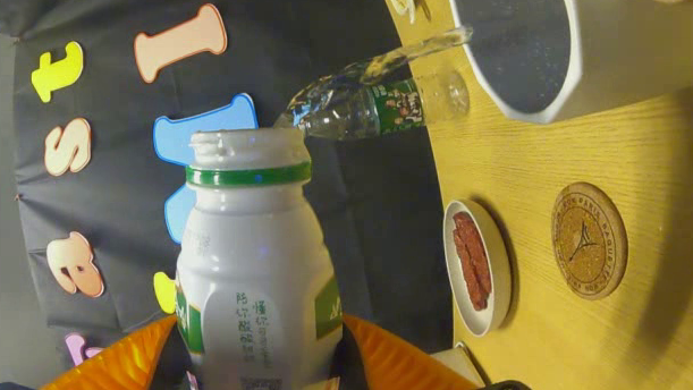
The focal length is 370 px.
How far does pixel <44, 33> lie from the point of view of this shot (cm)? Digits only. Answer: 84.8
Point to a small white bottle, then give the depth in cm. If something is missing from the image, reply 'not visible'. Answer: <255, 304>, 9.4 cm
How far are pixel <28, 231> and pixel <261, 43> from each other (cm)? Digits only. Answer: 103.8
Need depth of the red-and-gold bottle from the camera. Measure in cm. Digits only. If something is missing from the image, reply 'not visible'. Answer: not visible
